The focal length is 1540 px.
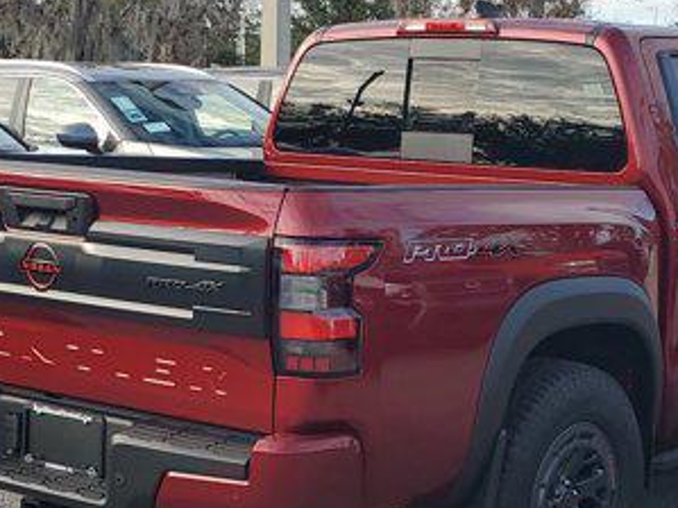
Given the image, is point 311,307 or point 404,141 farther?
point 404,141

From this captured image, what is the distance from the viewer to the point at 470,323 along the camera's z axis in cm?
415

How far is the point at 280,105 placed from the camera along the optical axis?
602 cm

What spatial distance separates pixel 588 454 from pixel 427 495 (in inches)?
27.8

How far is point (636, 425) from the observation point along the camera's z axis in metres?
4.76

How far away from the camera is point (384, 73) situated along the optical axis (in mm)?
5620

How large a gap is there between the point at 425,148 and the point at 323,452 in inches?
73.4

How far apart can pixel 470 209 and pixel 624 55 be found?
115 centimetres

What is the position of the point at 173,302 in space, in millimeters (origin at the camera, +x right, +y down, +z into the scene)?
(-424, 125, 3990)

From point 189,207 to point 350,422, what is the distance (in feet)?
2.26

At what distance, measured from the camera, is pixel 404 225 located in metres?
3.97

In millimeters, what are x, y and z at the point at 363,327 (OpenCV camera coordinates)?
(63, 185, 3867)

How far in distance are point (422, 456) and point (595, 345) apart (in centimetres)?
98

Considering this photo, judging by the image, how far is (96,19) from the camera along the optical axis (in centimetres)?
2766

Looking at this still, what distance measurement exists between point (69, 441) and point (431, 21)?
2.12 metres

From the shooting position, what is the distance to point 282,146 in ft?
19.5

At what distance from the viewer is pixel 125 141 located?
10.3 metres

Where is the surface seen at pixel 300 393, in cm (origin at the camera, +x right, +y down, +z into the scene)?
(-9, 34, 383)

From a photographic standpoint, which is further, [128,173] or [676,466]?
[676,466]

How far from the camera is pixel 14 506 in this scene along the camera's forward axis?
19.5ft

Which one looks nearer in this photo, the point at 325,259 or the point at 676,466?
the point at 325,259
